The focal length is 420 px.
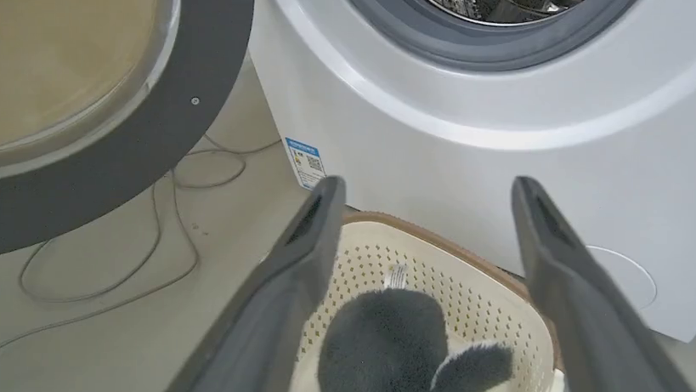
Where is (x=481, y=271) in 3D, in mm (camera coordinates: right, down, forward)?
(140, 80, 430)

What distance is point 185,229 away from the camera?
0.794 m

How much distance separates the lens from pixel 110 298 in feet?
2.342

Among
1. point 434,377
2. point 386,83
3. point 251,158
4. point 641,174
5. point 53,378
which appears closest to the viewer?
point 641,174

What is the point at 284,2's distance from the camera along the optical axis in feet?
1.593

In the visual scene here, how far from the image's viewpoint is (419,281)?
19.59 inches

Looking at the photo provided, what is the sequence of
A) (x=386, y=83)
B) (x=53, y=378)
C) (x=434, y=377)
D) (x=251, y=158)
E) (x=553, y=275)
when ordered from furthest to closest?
(x=251, y=158)
(x=53, y=378)
(x=386, y=83)
(x=434, y=377)
(x=553, y=275)

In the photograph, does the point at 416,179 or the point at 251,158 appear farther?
the point at 251,158

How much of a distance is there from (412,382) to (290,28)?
40.5cm

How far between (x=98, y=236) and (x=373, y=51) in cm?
63.0

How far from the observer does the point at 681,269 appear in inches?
14.61

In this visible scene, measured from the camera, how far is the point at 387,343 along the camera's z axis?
0.417 metres

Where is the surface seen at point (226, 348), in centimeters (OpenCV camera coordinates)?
(-1.9, 2.4, 7.2)

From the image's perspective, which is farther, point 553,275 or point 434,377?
point 434,377

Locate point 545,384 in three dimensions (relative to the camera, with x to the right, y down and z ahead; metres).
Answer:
(0.163, 0.158, 0.336)

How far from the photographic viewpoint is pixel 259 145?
0.939 metres

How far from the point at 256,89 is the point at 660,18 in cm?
98.5

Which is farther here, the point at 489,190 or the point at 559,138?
the point at 489,190

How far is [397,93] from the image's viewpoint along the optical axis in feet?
1.576

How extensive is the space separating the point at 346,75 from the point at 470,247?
278mm

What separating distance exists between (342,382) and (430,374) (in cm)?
8.5

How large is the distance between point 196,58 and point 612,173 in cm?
42.5

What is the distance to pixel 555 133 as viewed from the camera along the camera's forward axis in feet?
1.230
